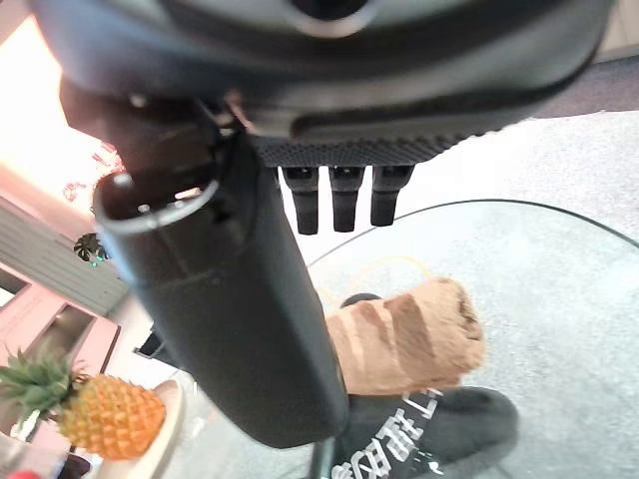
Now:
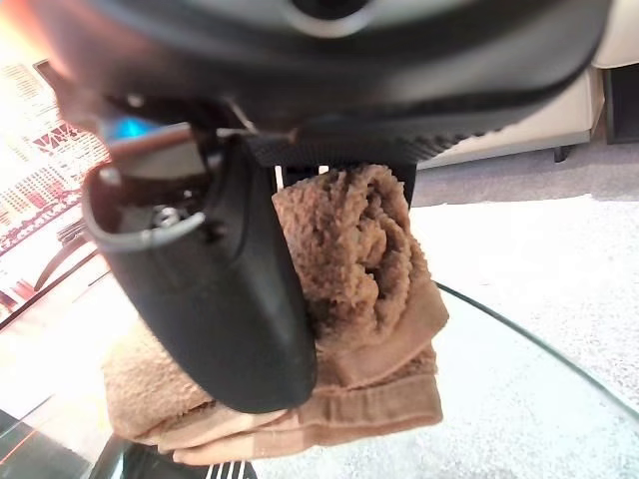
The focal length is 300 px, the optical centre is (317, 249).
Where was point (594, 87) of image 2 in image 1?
out of view
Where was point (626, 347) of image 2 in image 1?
out of view
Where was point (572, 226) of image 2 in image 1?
out of view
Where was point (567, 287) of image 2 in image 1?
out of view
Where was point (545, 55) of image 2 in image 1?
on the gripper
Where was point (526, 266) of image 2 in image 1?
out of view
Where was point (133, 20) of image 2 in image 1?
on the gripper
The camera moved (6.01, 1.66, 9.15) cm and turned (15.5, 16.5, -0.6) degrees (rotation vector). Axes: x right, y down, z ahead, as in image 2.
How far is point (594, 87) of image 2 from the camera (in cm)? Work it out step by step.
In image 1: out of view, so can't triangulate
Depth by eye ≈ 56.0 cm
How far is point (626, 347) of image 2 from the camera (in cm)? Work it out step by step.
In image 1: out of view, so can't triangulate
Depth by eye ≈ 39.2 cm
